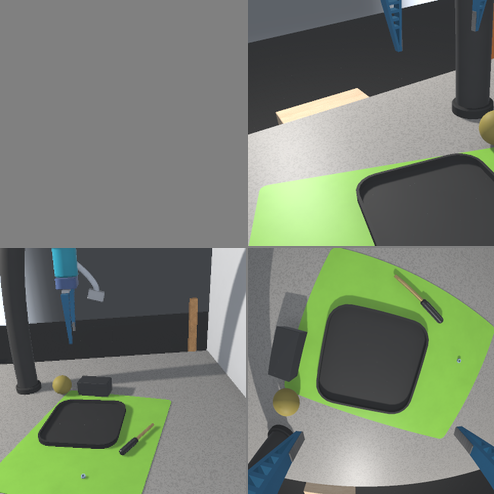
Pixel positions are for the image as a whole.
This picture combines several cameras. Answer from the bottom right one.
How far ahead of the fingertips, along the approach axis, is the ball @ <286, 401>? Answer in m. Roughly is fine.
0.20 meters
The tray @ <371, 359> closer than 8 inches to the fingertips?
no
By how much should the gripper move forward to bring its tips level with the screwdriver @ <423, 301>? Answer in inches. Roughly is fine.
10 inches
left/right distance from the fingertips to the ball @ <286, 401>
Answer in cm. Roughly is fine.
left 18 centimeters
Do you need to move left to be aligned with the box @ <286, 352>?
yes
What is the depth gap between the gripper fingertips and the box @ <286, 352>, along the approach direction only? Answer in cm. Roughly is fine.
21 centimeters
